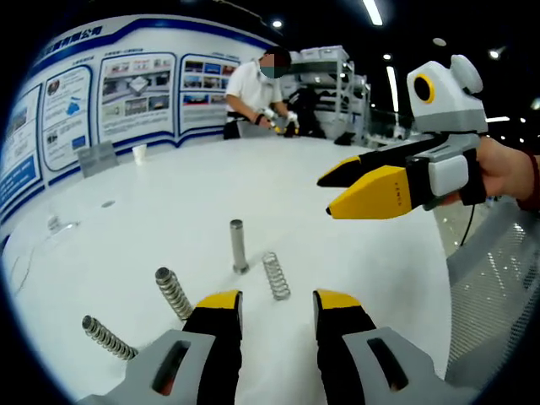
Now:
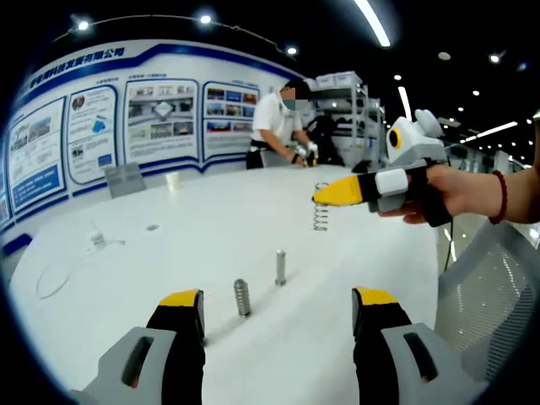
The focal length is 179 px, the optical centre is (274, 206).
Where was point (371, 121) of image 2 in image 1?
[356, 98]
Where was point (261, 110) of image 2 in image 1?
[236, 77]
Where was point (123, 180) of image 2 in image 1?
[97, 161]
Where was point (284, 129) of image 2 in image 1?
[261, 98]
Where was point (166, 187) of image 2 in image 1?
[134, 162]
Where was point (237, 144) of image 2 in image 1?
[214, 117]
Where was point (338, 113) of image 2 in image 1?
[322, 88]
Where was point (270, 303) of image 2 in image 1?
hidden
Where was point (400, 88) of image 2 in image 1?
[388, 68]
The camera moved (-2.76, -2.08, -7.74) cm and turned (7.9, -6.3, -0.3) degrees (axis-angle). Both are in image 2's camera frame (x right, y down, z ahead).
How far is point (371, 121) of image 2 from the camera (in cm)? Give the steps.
Same point in image 1: (356, 98)
Lens distortion: too large to triangulate
Depth by eye ≈ 293.9 cm
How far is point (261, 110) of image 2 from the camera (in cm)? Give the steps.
Same point in image 1: (236, 77)
Lens distortion: too large to triangulate
Depth by eye ≈ 132.7 cm
